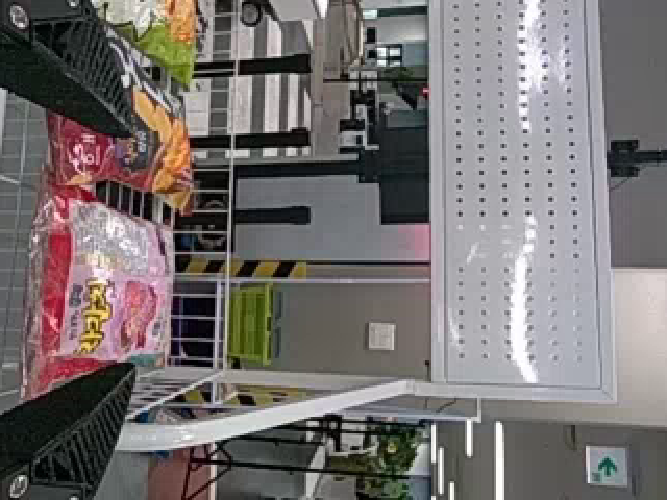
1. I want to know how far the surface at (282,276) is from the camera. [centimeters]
roughly 222.1cm
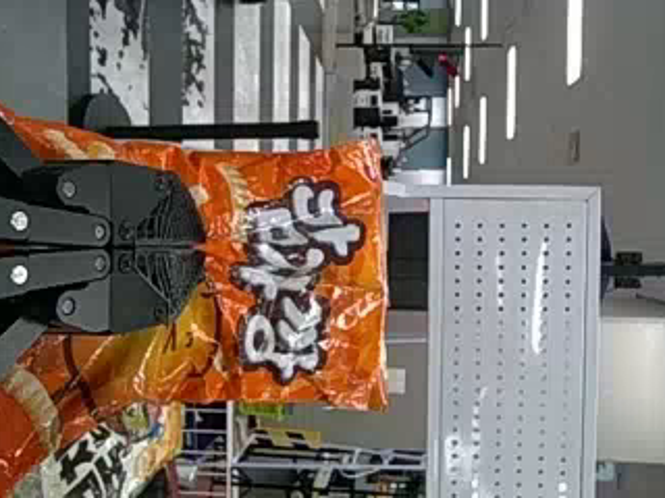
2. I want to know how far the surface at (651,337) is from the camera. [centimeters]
roughly 205.0cm
